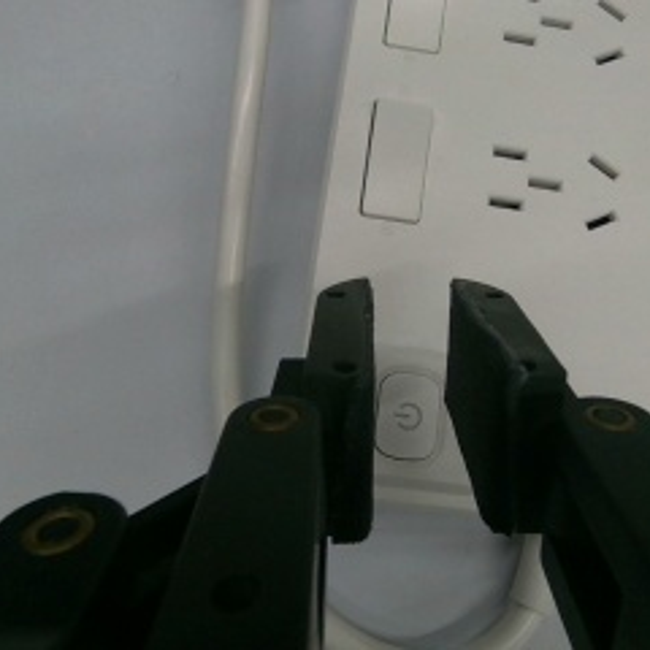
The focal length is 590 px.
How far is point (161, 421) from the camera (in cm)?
14.3
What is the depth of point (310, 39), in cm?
16.6
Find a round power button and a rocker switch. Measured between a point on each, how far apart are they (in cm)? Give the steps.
Round power button: at (407, 415), depth ≈ 12.3 cm
Rocker switch: at (399, 161), depth ≈ 13.6 cm
Offset in the image plane ≈ 5.7 cm
Depth offset = 13.6 - 12.3 = 1.3 cm
Straight-line distance = sqrt(offset in the image plane^2 + depth offset^2) = sqrt(5.7^2 + 1.3^2) = 5.8 cm
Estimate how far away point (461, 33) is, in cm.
14.3
